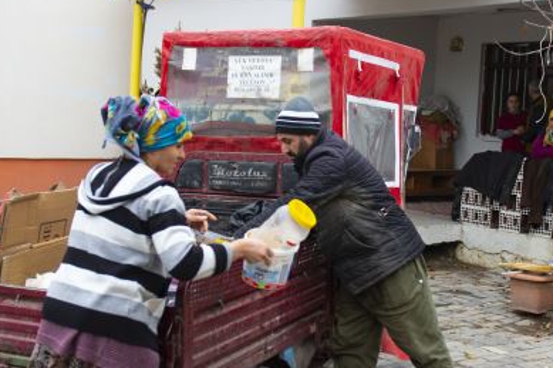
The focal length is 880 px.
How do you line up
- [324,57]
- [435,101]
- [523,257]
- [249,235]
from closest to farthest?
[249,235] → [324,57] → [523,257] → [435,101]

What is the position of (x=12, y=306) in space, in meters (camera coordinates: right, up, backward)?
(-1.16, -0.54, -3.93)

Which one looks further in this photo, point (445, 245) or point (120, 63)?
point (120, 63)

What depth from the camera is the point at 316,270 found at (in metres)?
5.02

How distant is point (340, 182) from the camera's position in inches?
179

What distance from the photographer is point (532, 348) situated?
22.5 ft

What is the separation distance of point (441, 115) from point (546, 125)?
2664mm

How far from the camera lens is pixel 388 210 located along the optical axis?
4.75 metres

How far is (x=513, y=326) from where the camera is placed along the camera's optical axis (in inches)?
297

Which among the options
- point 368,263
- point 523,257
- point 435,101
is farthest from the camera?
point 435,101

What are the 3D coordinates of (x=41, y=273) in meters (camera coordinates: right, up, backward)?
(-1.20, -0.47, -4.59)

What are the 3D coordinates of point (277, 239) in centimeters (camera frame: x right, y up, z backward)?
(1, -25, -397)

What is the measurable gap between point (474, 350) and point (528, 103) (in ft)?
21.6

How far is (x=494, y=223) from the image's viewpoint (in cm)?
1017

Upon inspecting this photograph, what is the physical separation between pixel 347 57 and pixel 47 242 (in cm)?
212

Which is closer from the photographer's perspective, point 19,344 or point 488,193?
point 19,344

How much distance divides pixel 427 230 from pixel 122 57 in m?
8.00

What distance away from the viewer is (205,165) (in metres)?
5.63

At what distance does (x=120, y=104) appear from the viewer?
3.63 metres

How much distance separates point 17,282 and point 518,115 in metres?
8.51

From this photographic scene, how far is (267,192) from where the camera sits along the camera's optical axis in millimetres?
5416

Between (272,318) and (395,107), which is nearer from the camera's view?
(272,318)

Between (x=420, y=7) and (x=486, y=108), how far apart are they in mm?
2740
